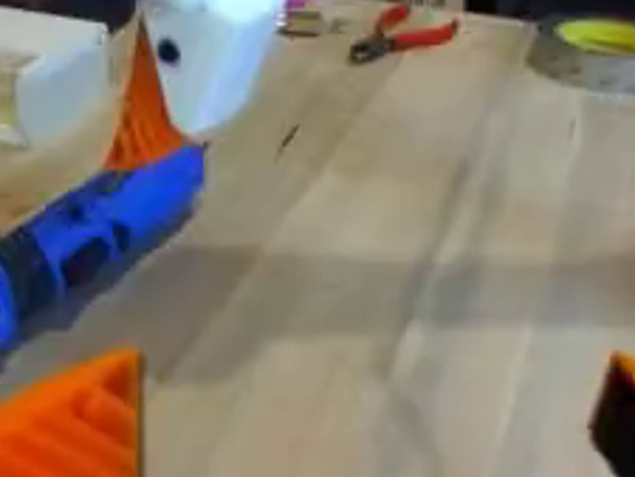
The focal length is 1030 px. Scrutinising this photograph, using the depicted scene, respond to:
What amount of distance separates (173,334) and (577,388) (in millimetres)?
186

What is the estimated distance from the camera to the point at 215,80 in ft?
1.202

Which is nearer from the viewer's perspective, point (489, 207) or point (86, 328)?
point (86, 328)

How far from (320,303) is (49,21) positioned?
33.7 centimetres

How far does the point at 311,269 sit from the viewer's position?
558 mm

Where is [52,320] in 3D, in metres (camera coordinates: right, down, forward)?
(-0.130, 0.040, 0.492)

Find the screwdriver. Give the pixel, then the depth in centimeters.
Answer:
(74, 255), 48.8 centimeters

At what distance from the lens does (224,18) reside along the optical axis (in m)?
0.355

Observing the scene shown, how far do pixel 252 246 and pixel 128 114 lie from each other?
184 mm

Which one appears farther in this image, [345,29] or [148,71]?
[345,29]

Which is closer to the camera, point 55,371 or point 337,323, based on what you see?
point 55,371

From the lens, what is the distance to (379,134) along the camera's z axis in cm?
72.7

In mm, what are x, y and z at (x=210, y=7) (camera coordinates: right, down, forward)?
(-37, -79, 355)

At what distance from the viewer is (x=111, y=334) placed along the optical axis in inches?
19.10

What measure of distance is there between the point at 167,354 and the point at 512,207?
258mm

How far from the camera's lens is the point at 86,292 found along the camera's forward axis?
516 mm

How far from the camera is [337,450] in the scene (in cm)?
43.3

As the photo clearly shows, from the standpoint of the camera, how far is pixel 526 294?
560 millimetres
